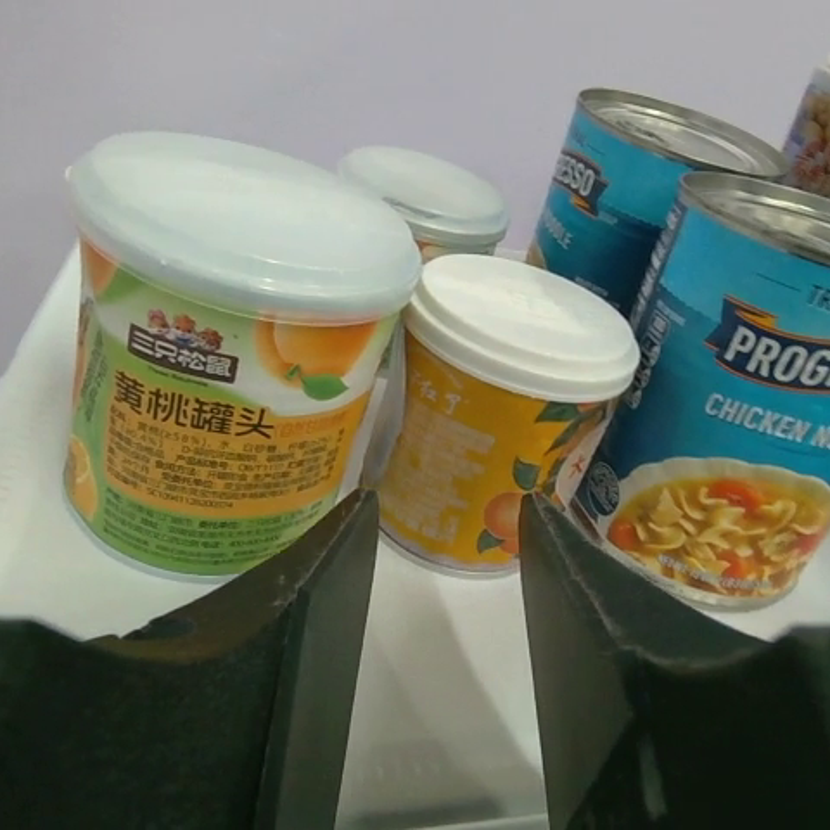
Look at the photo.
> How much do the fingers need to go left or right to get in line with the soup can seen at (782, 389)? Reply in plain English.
0.086m to the right, more or less.
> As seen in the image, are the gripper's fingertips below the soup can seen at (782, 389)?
Yes.
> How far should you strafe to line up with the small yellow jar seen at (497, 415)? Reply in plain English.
0.014m to the right.
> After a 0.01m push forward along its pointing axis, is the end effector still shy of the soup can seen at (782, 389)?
yes
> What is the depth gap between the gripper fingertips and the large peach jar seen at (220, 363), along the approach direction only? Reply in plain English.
Looks like 0.017m.
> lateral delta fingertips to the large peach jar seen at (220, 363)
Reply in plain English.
Should be 0.045m to the left.
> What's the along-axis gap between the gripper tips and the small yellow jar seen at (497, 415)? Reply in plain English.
Roughly 0.027m ahead of the tips.
